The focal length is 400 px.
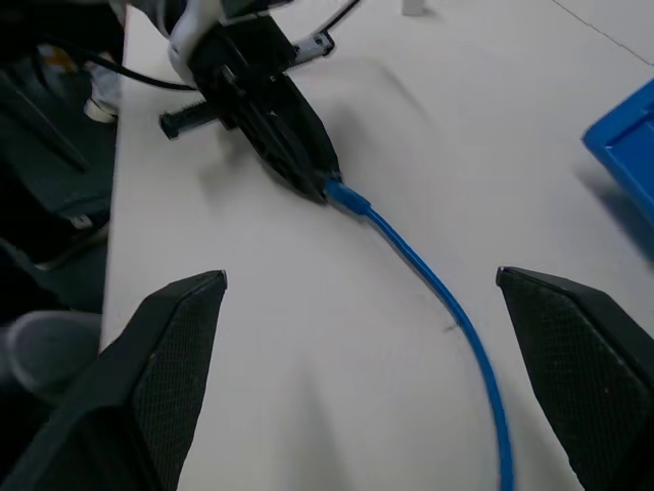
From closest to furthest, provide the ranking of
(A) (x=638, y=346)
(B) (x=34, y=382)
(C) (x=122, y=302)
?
(A) (x=638, y=346) → (C) (x=122, y=302) → (B) (x=34, y=382)

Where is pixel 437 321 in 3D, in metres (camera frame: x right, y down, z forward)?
(0.053, 0.035, 0.185)

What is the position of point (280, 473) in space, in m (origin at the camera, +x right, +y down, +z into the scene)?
(-0.016, 0.088, 0.156)

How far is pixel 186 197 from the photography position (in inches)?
9.93

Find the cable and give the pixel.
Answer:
(449, 297)

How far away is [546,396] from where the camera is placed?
0.267ft

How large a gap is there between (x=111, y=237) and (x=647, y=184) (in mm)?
279

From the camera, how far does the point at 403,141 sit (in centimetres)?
26.3

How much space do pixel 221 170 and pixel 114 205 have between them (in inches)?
2.83

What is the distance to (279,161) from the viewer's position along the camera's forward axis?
9.22 inches

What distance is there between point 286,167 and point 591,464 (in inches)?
7.69

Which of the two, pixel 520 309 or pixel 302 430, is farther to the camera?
pixel 302 430

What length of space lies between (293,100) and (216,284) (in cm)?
16.1

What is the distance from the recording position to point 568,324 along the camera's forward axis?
0.07 m

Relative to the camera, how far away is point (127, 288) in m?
0.22

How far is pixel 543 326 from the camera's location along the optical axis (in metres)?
0.08

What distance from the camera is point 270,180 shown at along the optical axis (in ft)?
0.83

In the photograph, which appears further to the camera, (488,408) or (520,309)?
(488,408)
